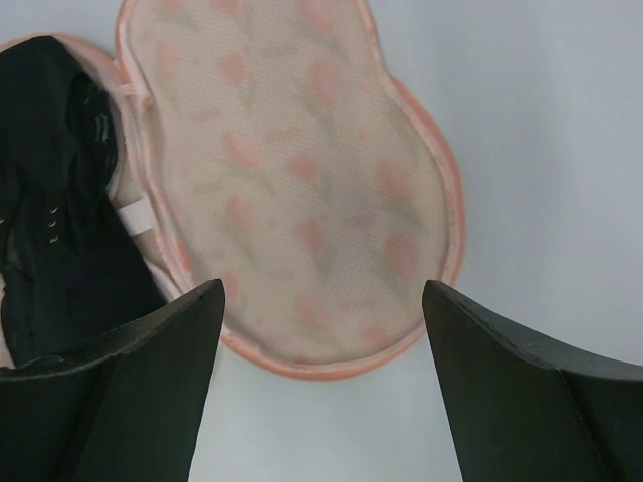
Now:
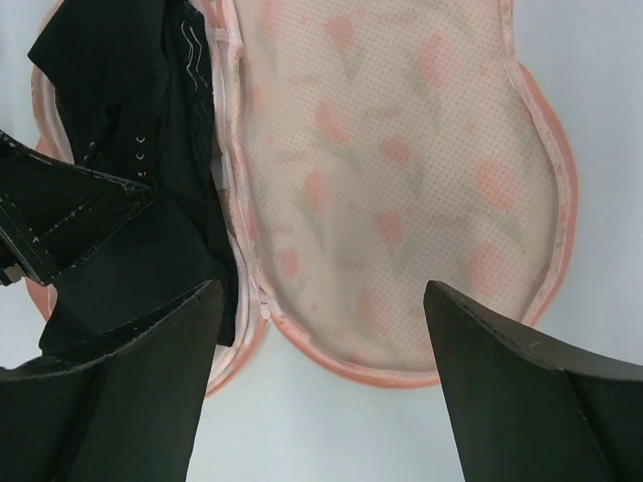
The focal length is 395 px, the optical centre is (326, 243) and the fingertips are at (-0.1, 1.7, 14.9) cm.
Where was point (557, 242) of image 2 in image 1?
[451, 221]
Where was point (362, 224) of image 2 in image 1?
[285, 237]
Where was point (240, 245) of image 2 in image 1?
[175, 279]
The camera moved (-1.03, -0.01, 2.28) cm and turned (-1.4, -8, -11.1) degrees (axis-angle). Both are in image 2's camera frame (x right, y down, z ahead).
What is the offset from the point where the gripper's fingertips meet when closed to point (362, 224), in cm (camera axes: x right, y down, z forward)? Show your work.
In image 1: (285, 237)
Lens distortion: small
With the camera's turn undone = (285, 237) rotated by (1.4, 8, 11.1) degrees = (343, 225)
Parallax in x = 343 − 362 = -19 px
Pixels from centre = 343 − 326 = 17 px
Depth = (focal length × move right − pixels from centre × move ahead) ÷ parallax = (395 × (-1.03) − 17 × 2.28) ÷ (-19) = (-406.85 − 38.76) ÷ (-19) = -445.61 ÷ (-19) = 23.5 cm
Right of the camera = (x − centre x) × depth ÷ focal length = (362 − 326) × 23.5 ÷ 395 = 2.1 cm
Down from the camera = (y − centre y) × depth ÷ focal length = (224 − 243) × 23.5 ÷ 395 = -1.1 cm
From the fingertips = (right, down, depth) − fingertips = (2.1, -1.1, 23.5) − (-0.1, 1.7, 14.9) = (2.2, -2.8, 8.6) cm
Would the fingertips close on that exact spot? no
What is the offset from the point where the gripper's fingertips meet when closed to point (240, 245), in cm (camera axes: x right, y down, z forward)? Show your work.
In image 1: (175, 279)
Lens distortion: small
With the camera's turn undone = (175, 279) rotated by (1.4, 8, 11.1) degrees = (232, 245)
Parallax in x = 232 − 240 = -8 px, too small to triangulate
Estimated depth ≈ 26.4 cm
Right of the camera = (x − centre x) × depth ÷ focal length = (240 − 326) × 26.4 ÷ 395 = -5.7 cm
Down from the camera = (y − centre y) × depth ÷ focal length = (245 − 243) × 26.4 ÷ 395 = 0.1 cm
From the fingertips = (right, down, depth) − fingertips = (-5.7, 0.1, 26.4) − (-0.1, 1.7, 14.9) = (-5.6, -1.6, 11.5) cm
Would the fingertips close on that exact spot? no
